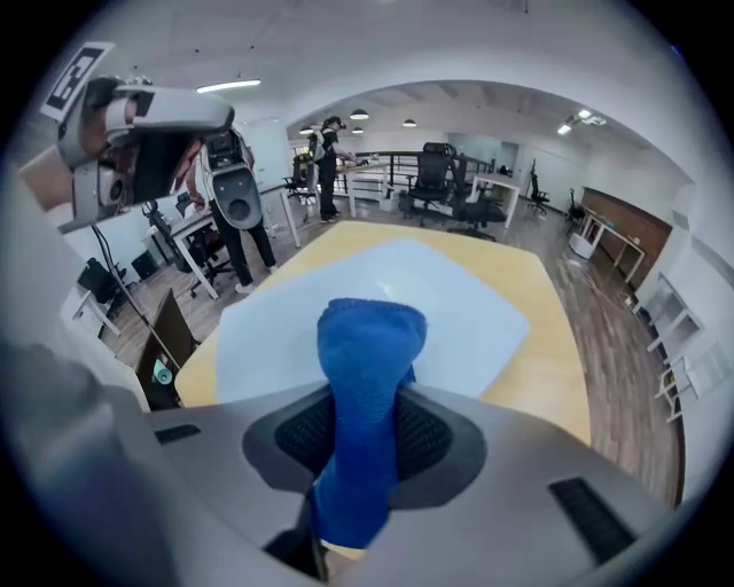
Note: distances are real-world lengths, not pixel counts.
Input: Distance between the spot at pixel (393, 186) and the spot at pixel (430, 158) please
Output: 0.93 meters
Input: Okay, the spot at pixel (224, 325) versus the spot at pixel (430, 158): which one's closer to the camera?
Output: the spot at pixel (224, 325)
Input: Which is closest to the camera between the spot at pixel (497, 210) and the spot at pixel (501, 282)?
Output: the spot at pixel (501, 282)
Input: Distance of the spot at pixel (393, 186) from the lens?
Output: 2.91 meters
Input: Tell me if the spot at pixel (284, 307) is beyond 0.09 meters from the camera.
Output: yep
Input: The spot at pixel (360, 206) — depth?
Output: 3.14 meters
